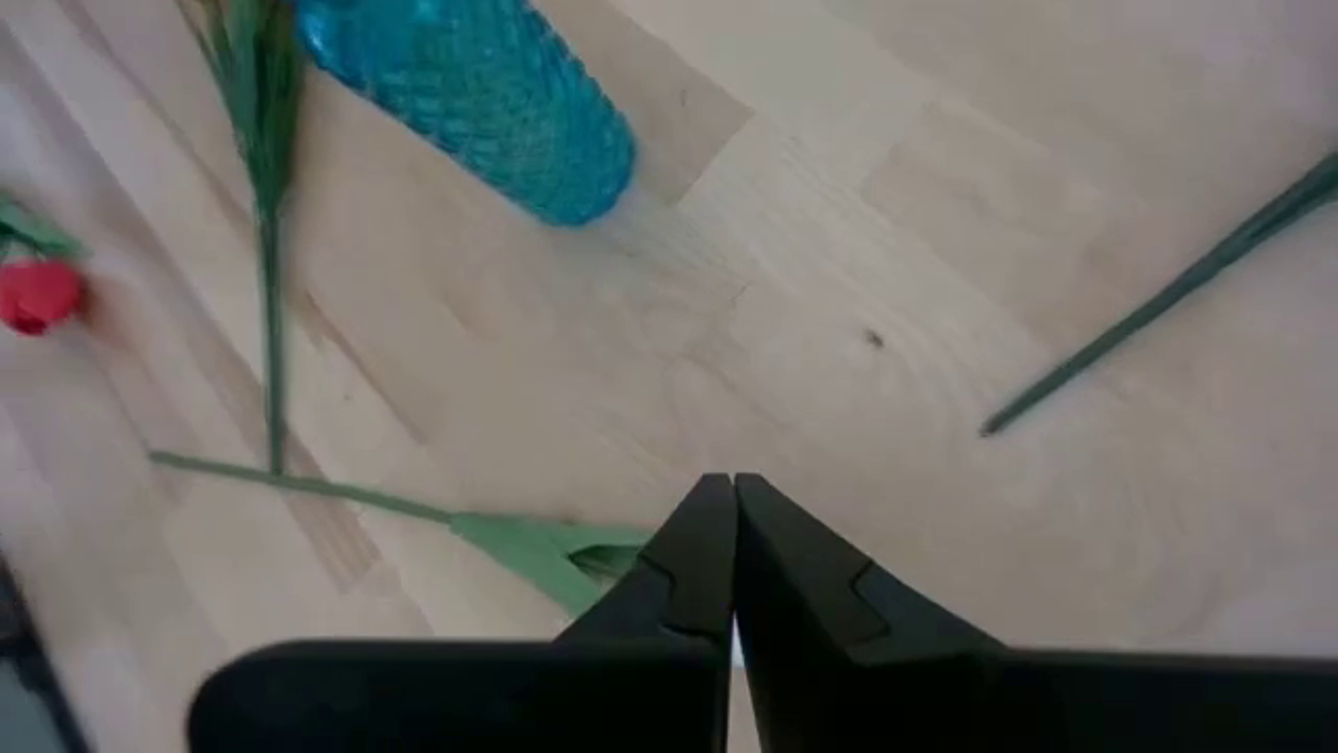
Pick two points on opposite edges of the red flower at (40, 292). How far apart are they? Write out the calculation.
Real span ≈ 3.9 cm
Edges: (40, 260), (40, 333)
Apparent span = 333 - 260 = 73 px
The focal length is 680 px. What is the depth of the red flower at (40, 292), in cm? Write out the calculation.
Depth = focal length * real span / apparent span = 680 * 3.9 / 73 = 36.3 cm
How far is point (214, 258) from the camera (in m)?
0.34
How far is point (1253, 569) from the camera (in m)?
0.19
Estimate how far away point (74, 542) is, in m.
0.35
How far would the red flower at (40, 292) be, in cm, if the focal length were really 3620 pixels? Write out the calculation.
Depth = focal length * real span / apparent span = 3620 * 3.9 / 73 = 193.4 cm
